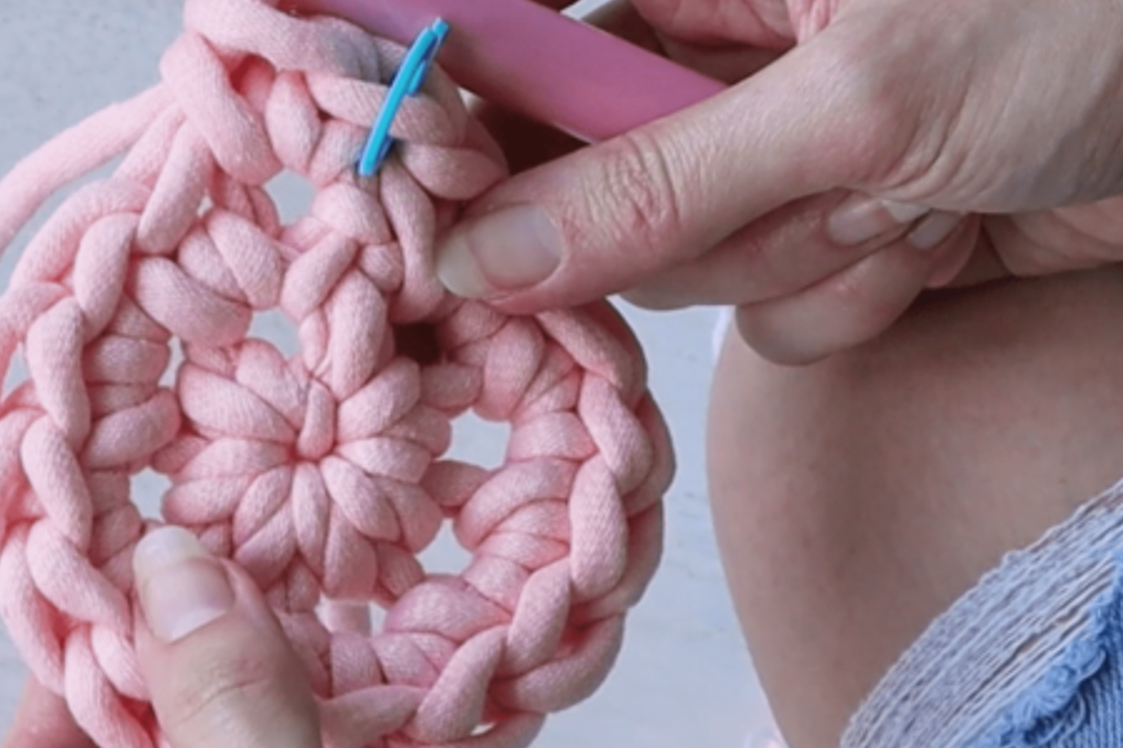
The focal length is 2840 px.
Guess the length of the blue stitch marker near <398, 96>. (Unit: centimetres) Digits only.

2.3

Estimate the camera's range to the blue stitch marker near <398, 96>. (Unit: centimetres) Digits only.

37.1

